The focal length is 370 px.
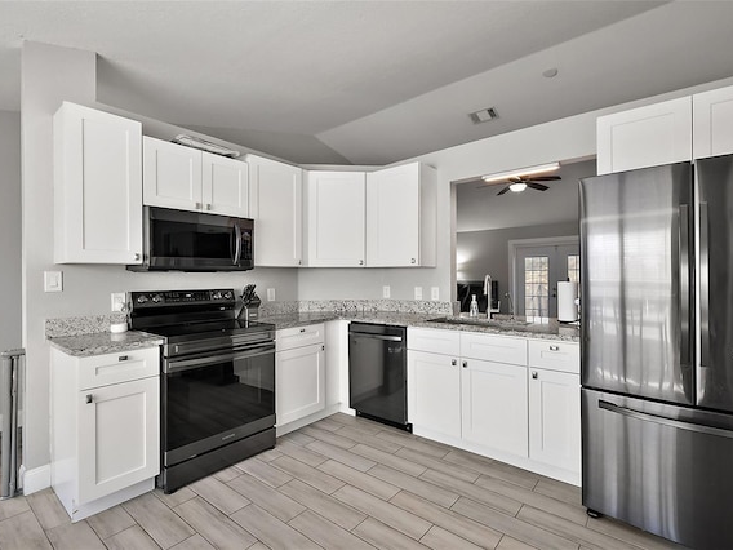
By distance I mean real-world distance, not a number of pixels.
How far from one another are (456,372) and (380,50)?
2350 mm

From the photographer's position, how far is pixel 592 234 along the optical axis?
1.97 m

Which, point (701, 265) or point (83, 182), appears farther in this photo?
point (83, 182)

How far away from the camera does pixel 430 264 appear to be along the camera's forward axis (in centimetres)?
359

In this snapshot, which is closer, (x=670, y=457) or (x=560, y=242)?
(x=670, y=457)

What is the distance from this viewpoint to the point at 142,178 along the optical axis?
254 centimetres

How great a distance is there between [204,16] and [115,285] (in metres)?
1.84

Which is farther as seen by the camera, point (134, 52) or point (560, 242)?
point (560, 242)

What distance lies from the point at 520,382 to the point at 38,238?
125 inches

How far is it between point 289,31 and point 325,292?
2426mm

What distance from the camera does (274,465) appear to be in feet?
8.65

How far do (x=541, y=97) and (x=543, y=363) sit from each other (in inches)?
88.0

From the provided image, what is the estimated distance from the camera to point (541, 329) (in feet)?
8.48

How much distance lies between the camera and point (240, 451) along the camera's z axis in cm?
268

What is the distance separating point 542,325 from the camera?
2.79 metres

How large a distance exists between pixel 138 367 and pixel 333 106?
263 centimetres

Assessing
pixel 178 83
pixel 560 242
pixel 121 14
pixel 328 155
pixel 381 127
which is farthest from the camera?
pixel 560 242

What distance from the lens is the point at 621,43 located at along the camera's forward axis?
2.47m

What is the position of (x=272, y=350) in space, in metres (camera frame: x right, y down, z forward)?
(-0.72, 0.59, 2.92)

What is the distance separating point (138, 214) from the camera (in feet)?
8.27

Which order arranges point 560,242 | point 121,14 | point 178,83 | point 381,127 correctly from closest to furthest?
point 121,14, point 178,83, point 381,127, point 560,242

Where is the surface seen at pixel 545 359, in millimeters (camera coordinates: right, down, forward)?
(1149, 542, 2372)

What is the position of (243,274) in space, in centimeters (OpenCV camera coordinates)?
(-113, -1, 349)
